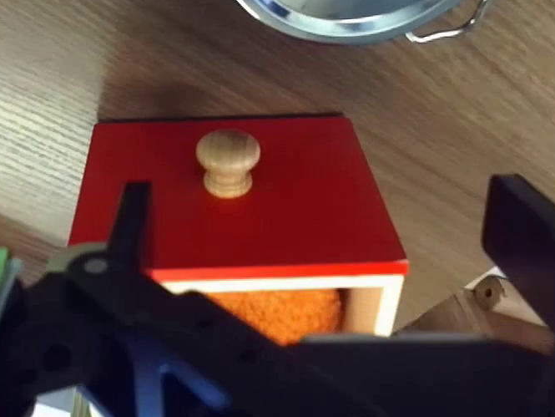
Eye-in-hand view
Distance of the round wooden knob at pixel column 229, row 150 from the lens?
8.9 in
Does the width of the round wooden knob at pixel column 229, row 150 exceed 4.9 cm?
nope
